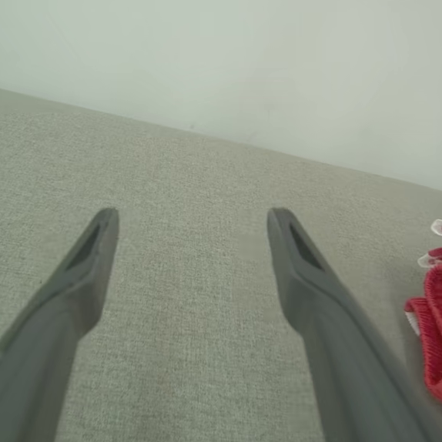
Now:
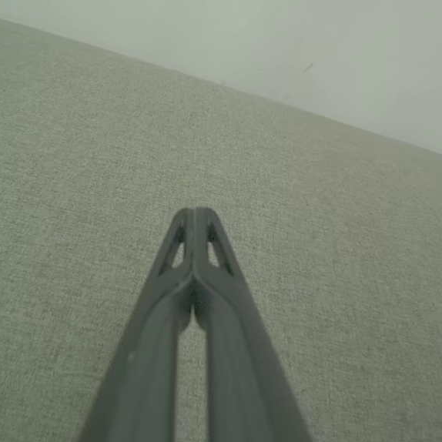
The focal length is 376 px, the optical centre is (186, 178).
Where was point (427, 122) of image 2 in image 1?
[389, 149]
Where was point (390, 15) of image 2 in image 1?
[341, 54]
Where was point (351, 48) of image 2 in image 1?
[309, 86]
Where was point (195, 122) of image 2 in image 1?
[158, 174]
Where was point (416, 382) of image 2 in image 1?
hidden
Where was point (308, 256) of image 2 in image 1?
[266, 299]
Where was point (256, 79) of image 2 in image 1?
[223, 120]
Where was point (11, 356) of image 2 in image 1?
out of view
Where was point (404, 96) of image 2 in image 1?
[364, 127]
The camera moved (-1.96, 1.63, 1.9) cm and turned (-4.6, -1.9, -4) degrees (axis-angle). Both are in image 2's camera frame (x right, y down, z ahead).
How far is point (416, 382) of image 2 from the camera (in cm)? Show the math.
Same point in image 1: hidden, so can't triangulate
Depth by eye ≈ 19.4 cm
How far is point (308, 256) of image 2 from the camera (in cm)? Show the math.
Same point in image 1: (266, 299)
Lens distortion: small
Without the rotation = (266, 299) rotated by (4.6, 1.9, 4) degrees = (270, 273)
Parallax in x = 270 − 308 = -38 px
Pixels from centre = 270 − 186 = 84 px
Depth = (focal length × move right − pixels from centre × move ahead) / parallax = (376 × (-1.96) − 84 × 1.9) / (-38) = (-736.96 − 159.6) / (-38) = -896.56 / (-38) = 23.6 cm
